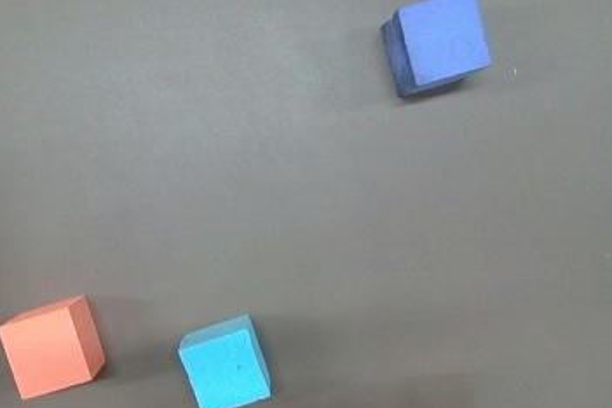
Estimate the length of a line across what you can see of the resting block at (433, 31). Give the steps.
True span: about 6.2 cm
Opposite edges: (424, 0), (448, 82)
Apparent span = sqrt((448 - 424)^2 + (82 - 0)^2) = 85 px
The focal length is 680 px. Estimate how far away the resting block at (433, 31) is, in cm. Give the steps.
Depth = focal length * true span / apparent span = 680 * 6.2 / 85 = 49.6 cm
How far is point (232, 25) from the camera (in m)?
0.55
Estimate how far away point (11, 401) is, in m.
0.60
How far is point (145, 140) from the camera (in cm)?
56.6
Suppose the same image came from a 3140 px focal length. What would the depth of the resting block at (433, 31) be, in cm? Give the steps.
Depth = focal length * true span / apparent span = 3140 * 6.2 / 85 = 229.0 cm
